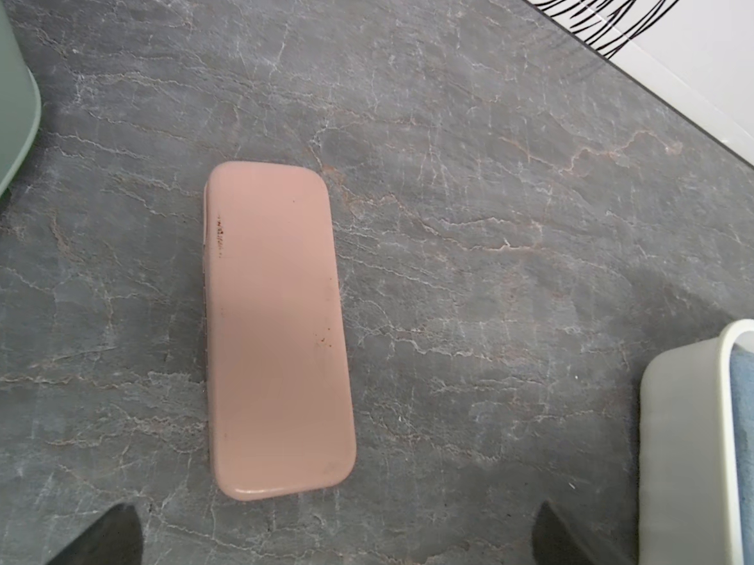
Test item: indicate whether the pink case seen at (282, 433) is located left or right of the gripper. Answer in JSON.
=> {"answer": "left"}
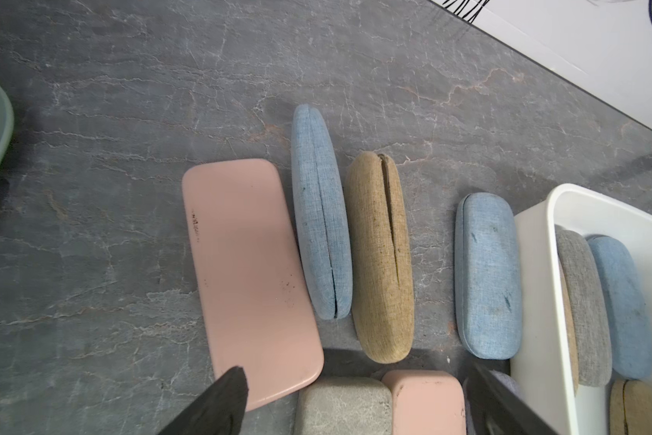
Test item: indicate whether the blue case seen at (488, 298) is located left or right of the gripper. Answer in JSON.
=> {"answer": "right"}
